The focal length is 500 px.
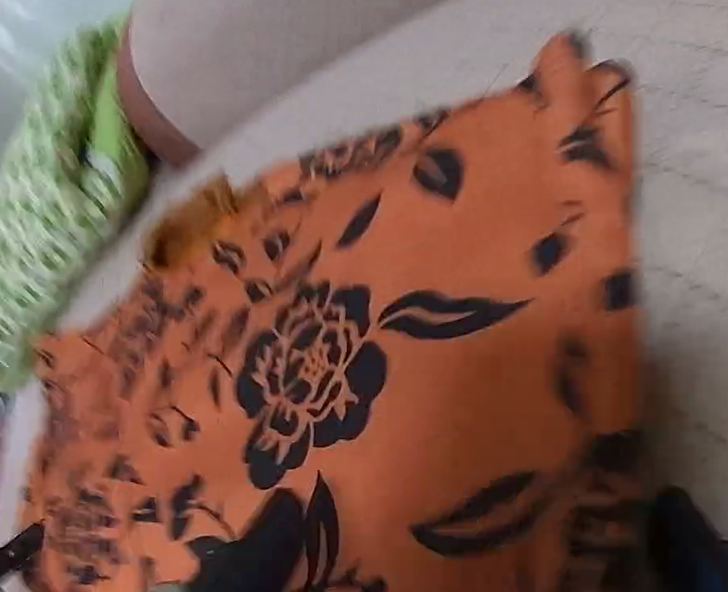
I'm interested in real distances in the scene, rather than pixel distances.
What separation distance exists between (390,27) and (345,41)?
41mm

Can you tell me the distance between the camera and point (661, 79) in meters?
0.182

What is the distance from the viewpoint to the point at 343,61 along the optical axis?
15.51 inches

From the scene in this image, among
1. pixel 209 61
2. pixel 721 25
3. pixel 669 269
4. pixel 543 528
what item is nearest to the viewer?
pixel 543 528

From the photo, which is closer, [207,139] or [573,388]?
[573,388]

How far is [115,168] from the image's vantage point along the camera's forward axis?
1.628ft

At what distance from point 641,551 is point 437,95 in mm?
266

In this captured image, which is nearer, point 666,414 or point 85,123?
point 666,414

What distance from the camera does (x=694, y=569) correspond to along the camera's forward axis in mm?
68

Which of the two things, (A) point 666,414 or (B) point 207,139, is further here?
(B) point 207,139

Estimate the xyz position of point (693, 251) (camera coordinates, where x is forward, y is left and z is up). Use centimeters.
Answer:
(13.3, -10.4, 1.7)

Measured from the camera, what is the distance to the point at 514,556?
0.332ft

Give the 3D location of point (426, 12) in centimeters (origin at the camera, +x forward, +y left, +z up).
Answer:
(34.2, -3.7, 22.4)

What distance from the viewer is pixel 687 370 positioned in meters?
0.116

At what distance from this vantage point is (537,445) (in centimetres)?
11.3

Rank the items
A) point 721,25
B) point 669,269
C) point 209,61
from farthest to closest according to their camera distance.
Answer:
point 209,61
point 721,25
point 669,269

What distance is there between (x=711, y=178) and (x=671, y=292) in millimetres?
51

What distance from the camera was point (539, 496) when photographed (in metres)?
0.106

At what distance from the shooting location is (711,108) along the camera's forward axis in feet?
0.510

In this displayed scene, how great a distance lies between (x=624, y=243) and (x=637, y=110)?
3.57 inches

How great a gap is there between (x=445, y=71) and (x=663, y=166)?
17.9cm

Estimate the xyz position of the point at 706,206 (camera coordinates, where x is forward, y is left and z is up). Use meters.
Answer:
(0.137, -0.114, 0.034)

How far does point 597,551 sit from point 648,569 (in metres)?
0.016
